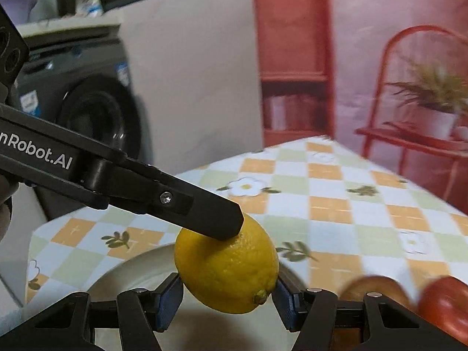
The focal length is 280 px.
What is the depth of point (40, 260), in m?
0.308
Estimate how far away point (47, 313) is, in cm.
7.3
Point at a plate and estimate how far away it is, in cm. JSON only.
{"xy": [198, 328], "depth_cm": 21.9}
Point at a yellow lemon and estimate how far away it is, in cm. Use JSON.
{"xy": [232, 275], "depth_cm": 12.2}
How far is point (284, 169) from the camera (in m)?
0.459
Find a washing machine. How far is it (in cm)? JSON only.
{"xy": [72, 82], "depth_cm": 82.5}
